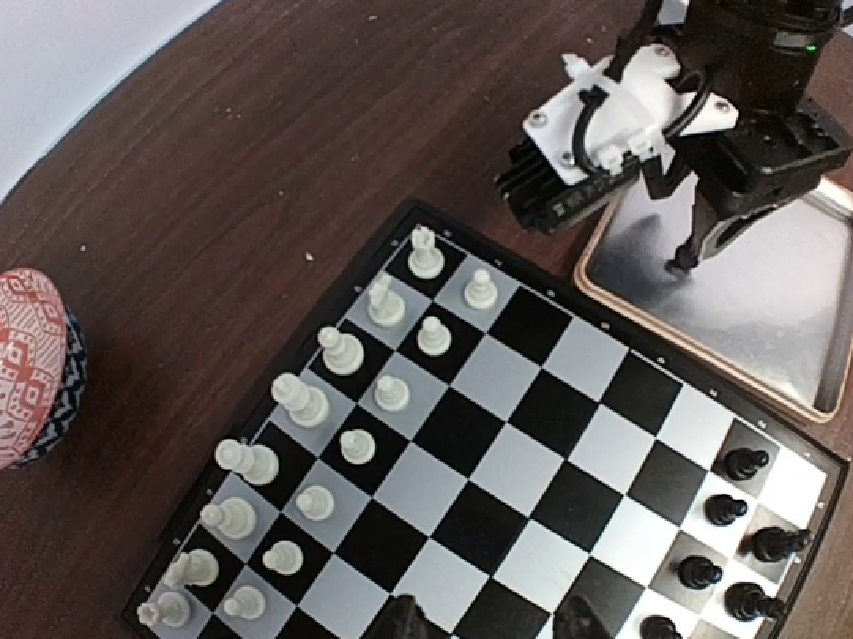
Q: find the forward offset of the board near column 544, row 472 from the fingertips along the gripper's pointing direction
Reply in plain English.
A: Projected onto the approach axis, the distance from the fingertips to the board near column 544, row 472 comes to 12.7 centimetres.
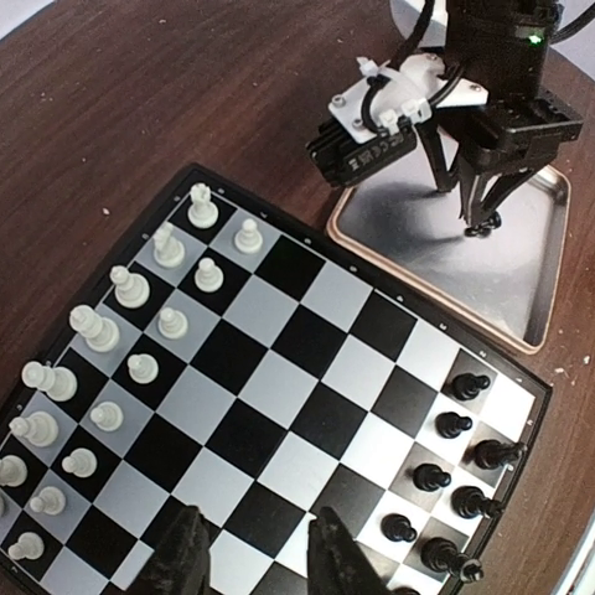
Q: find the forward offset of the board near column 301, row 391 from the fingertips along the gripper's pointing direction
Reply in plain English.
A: Projected onto the approach axis, the distance from the fingertips to the board near column 301, row 391 comes to 11.9 centimetres.
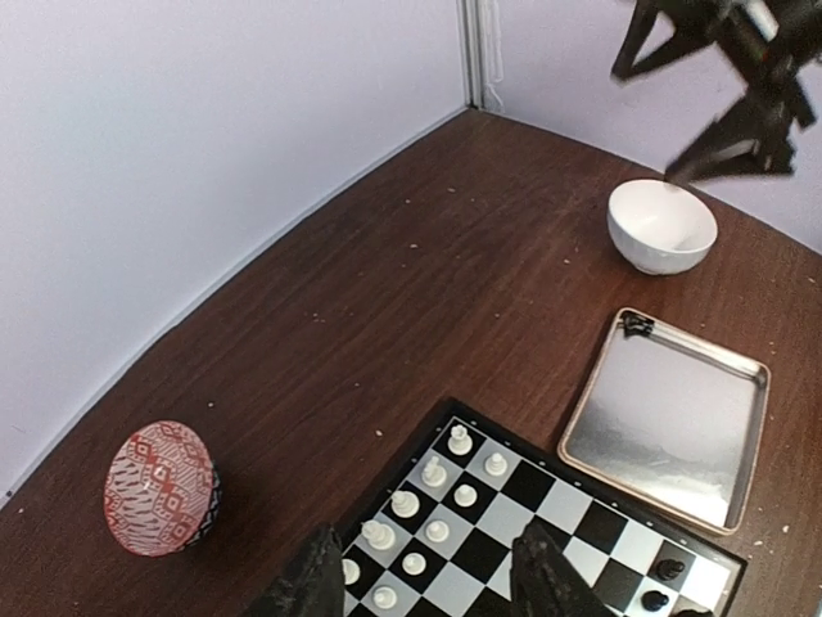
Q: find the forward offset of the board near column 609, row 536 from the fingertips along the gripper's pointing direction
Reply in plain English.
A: Projected onto the approach axis, the distance from the fingertips to the board near column 609, row 536 comes to 11.6 centimetres.
